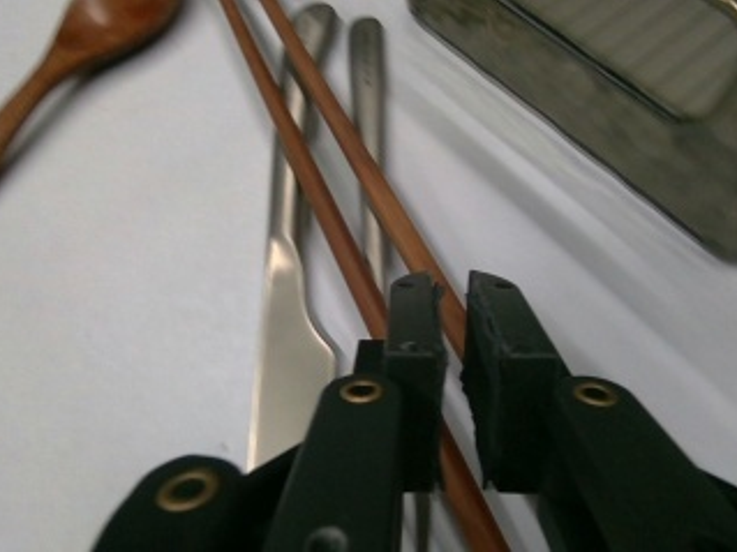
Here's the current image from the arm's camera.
delta depth the spot at pixel (322, 347) vs the spot at pixel (486, 315)? Report lengths in mm. Digits only. 50
Need depth of the spot at pixel (507, 287) from the camera. Report lengths in mm. Digits only. 94
how far the spot at pixel (322, 347) from the spot at pixel (195, 123)
Report lengths in mm. Digits only. 97
Tell me how far into the scene the spot at pixel (195, 123) sits, measured from the camera. Report lengths in mm. Digits only. 179
The spot at pixel (77, 347) is how far from the spot at pixel (507, 287)? Report lengths in mm. Digits only. 124
Please give distance of the spot at pixel (502, 190) from the spot at pixel (486, 315). Report lengths in mm. Digits only. 77
